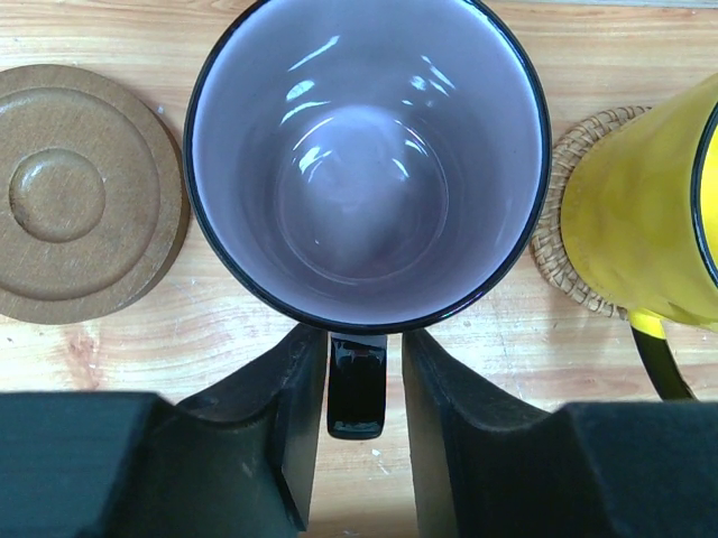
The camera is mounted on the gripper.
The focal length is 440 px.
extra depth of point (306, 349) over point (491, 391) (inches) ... 1.0
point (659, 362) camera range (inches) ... 6.6
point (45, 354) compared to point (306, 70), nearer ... point (306, 70)
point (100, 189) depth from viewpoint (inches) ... 7.4
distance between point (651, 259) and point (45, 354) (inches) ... 9.6
